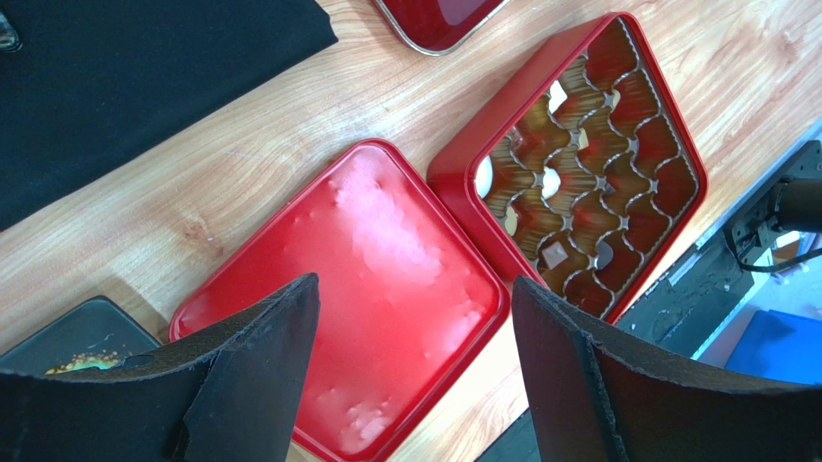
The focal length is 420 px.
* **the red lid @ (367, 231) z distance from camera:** 29.1 centimetres
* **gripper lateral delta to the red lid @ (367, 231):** 3.5 centimetres left
